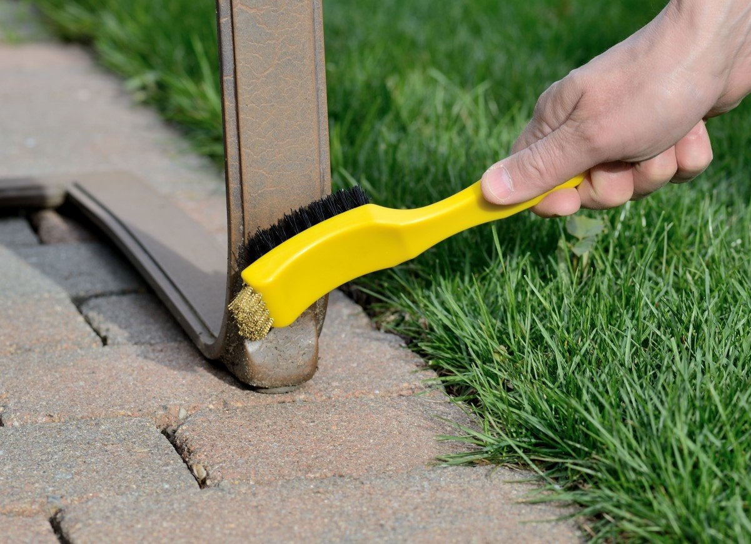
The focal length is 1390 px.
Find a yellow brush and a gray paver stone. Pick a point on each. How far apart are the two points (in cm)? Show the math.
Yellow brush: pixel (346, 250), depth: about 71.9 cm
Gray paver stone: pixel (317, 439), depth: about 71.8 cm
Offset in the image plane: about 9.9 cm
Depth offset = 71.9 - 71.8 = 0.1 cm
Distance = sqrt(offset in the image plane^2 + depth offset^2) = sqrt(9.9^2 + 0.1^2) = 9.9 cm
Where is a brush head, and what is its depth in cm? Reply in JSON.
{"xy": [276, 237], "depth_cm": 72.9}
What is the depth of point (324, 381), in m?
0.78
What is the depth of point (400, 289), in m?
0.88
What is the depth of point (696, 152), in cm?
79.2
